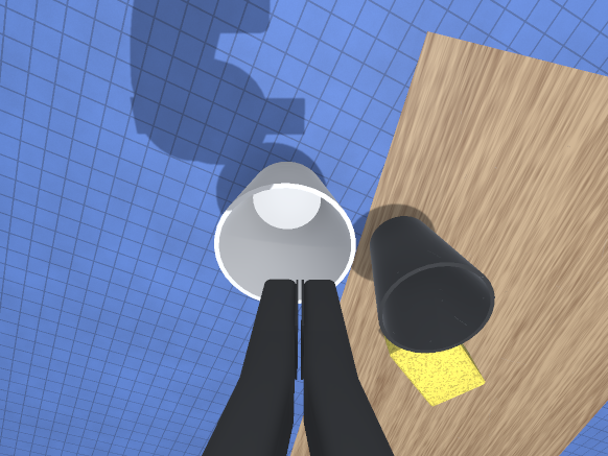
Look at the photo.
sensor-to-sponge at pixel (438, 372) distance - 35.4 cm
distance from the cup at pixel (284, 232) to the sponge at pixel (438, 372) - 20.8 cm
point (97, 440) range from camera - 45.0 cm
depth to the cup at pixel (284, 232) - 31.0 cm
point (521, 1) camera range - 24.2 cm
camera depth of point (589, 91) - 27.1 cm
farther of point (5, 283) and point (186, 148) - point (5, 283)
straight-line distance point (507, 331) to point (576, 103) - 23.4 cm
